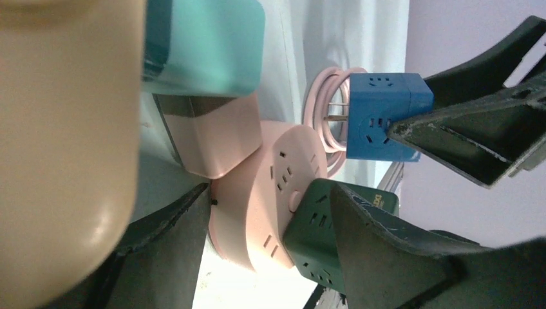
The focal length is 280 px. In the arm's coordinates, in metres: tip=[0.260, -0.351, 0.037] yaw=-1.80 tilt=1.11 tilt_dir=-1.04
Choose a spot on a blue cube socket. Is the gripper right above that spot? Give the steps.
Blue cube socket: pixel (391, 96)
Going straight down, the gripper lands at: (266, 186)
Offset right in the picture ≈ 0.100 m
Offset up in the picture ≈ 0.048 m
Picture right, in the arm's axes = (cos(yaw), sin(yaw)) = (cos(-1.80), sin(-1.80)) = (-0.227, -0.974)
Picture up, in the arm's axes = (-sin(yaw), cos(yaw)) = (0.974, -0.227)
Move = offset right × picture right + offset up × picture up = 0.100 × (-0.227, -0.974) + 0.048 × (0.974, -0.227) = (0.024, -0.108) m
Target = tip + move = (0.260, -0.351) + (0.024, -0.108) = (0.284, -0.459) m
Length of the move = √(0.024² + (-0.108)²) = 0.111 m
Lined up (within 0.02 m)? 0.111 ≥ 0.02, so no
